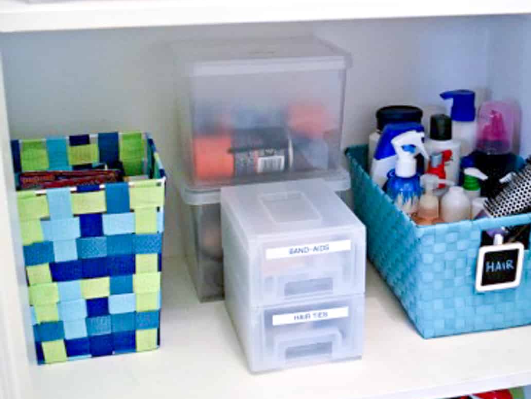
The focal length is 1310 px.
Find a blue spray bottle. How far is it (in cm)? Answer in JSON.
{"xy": [406, 172], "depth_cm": 154.8}
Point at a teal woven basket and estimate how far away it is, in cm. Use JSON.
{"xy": [454, 259], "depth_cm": 147.2}
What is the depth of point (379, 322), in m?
1.54
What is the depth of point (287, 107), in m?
1.56
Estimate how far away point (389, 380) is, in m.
1.43
